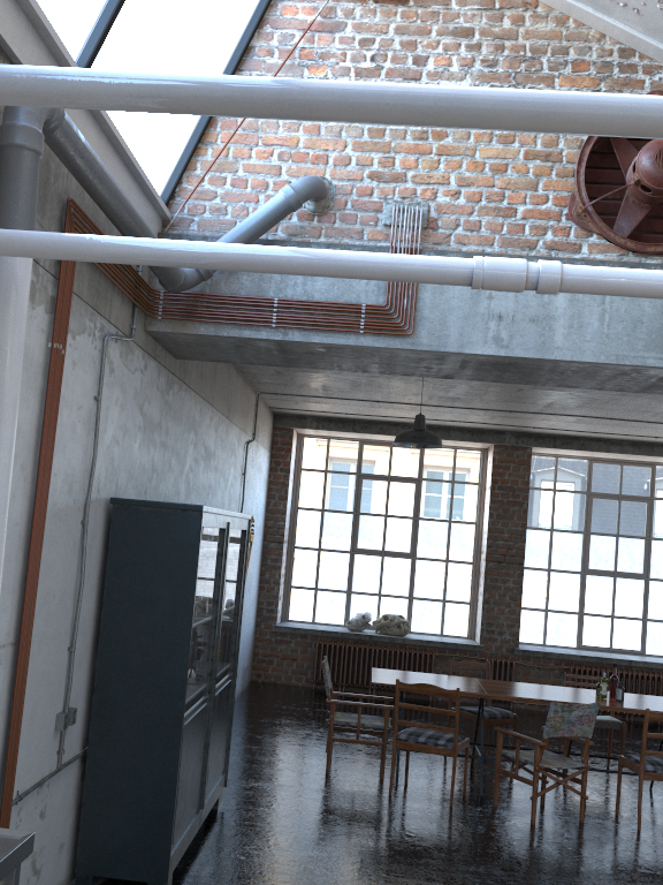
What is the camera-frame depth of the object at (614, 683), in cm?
961.8
